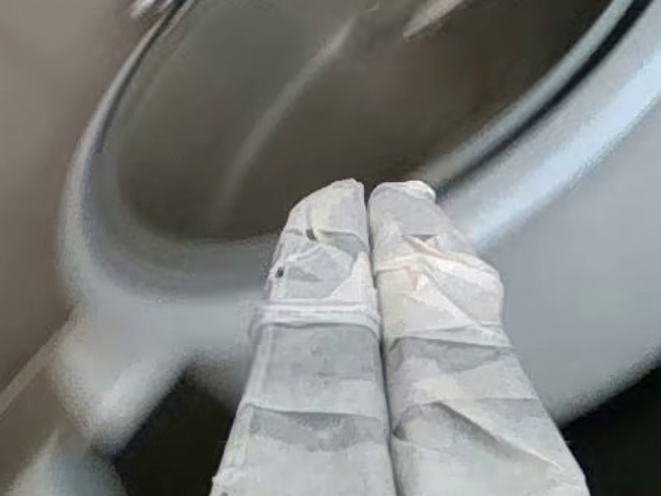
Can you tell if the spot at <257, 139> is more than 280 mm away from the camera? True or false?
true
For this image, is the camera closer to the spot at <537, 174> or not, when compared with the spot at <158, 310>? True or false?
true
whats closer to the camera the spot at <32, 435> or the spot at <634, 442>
I'd say the spot at <634, 442>.
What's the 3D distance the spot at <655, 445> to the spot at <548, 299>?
approx 71 mm
